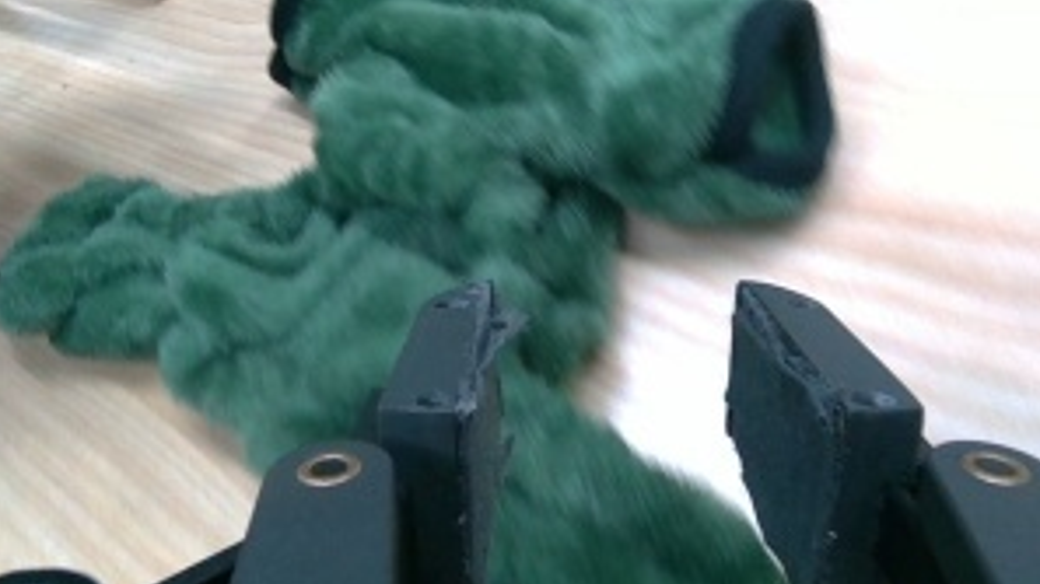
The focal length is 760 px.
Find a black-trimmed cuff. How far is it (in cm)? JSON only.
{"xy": [768, 85], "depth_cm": 17.5}
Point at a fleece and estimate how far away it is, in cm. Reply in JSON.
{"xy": [516, 148], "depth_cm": 18.1}
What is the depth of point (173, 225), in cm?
21.6
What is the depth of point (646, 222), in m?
0.190
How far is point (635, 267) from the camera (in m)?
0.183
